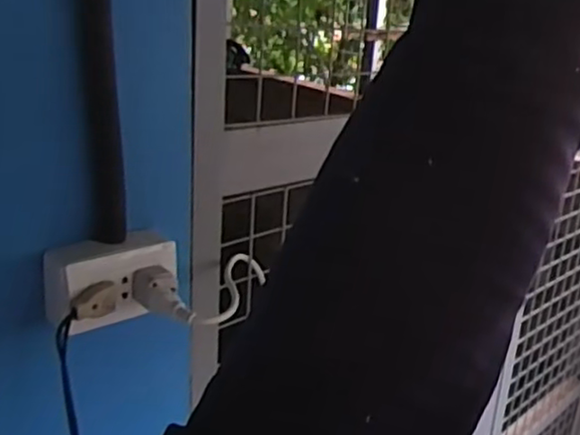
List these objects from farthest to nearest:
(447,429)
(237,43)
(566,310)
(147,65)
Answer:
(566,310) > (237,43) > (147,65) > (447,429)

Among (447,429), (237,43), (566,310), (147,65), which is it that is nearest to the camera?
(447,429)

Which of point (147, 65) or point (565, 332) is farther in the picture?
point (565, 332)

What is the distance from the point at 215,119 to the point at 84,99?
0.18m

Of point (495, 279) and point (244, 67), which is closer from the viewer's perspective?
point (495, 279)

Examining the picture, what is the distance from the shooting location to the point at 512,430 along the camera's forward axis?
1.77 m

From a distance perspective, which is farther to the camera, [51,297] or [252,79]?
[252,79]

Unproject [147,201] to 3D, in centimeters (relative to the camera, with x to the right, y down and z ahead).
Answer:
(-14.6, -1.6, 68.5)

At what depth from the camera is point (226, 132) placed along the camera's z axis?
758mm

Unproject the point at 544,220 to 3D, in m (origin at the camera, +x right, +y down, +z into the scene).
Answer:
(0.085, 0.001, 0.220)

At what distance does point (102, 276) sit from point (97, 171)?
101 mm

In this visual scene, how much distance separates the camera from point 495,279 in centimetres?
21.6

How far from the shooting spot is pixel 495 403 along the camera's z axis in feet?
5.29

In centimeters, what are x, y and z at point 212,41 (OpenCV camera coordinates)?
(-8.2, -18.6, 70.5)

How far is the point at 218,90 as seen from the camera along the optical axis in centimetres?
73.0

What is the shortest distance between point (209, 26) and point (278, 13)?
0.345 feet

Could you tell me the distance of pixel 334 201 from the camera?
236mm

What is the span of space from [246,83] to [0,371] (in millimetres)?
416

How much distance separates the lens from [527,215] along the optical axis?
21.7 centimetres

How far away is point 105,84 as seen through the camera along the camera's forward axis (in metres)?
0.60

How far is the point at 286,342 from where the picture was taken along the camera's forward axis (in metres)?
0.23

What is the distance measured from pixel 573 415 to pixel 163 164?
1.88m

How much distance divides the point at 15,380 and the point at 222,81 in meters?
0.40
